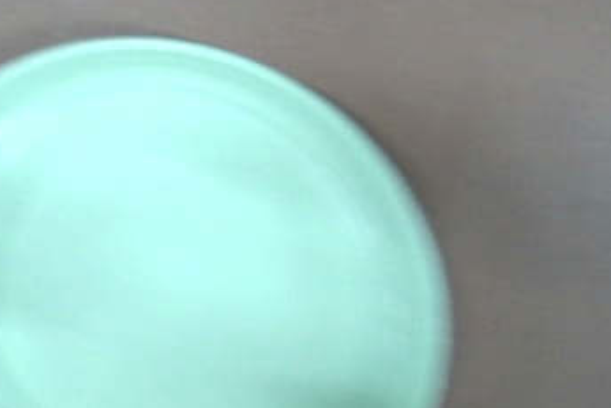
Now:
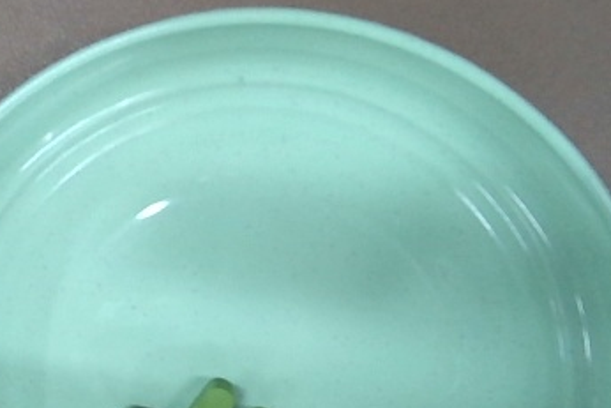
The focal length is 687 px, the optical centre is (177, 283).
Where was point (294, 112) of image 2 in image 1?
[208, 114]
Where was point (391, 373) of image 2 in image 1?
[255, 319]
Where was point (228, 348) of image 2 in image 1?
[138, 281]
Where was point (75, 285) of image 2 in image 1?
[29, 215]
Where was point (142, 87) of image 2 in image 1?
[94, 77]
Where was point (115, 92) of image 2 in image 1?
[73, 78]
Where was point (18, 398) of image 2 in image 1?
out of view
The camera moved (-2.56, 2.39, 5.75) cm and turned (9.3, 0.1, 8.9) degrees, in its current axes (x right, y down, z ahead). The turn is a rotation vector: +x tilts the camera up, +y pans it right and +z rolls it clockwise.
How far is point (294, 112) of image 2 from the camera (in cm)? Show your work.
Same point in image 1: (208, 114)
Lens distortion: small
With the camera's turn undone = (208, 114) rotated by (-9.3, -0.1, -8.9) degrees = (189, 226)
Parallax in y = 226 - 112 = 114 px
Pixels from centre = 226 - 283 = -57 px
Depth = (focal length · move down - pixels from centre · move ahead) / parallax = (687 · 2.39 - (-57) · 5.75) / 114 = (1641.93 - (-327.75)) / 114 = 1969.68 / 114 = 17.3 cm
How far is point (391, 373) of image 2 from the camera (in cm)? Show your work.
Same point in image 1: (255, 319)
Lens distortion: small
With the camera's turn undone = (255, 319) rotated by (-9.3, -0.1, -8.9) degrees = (269, 419)
Parallax in x = 269 - 391 = -122 px
Pixels from centre = 269 - 177 = 92 px
Depth = (focal length · move right - pixels from centre · move ahead) / parallax = (687 · (-2.56) - 92 · 5.75) / (-122) = (-1758.72 - 529) / (-122) = -2287.72 / (-122) = 18.8 cm
